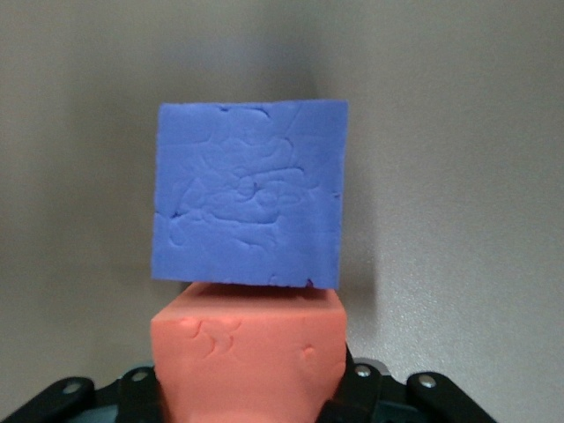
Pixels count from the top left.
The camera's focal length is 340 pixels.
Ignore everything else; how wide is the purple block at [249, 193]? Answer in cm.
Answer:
Around 5.9cm
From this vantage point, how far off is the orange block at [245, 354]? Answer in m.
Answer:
Around 0.103m
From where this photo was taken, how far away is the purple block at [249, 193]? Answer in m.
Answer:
Around 0.106m
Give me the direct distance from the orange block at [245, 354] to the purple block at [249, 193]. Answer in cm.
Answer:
Around 4.9cm
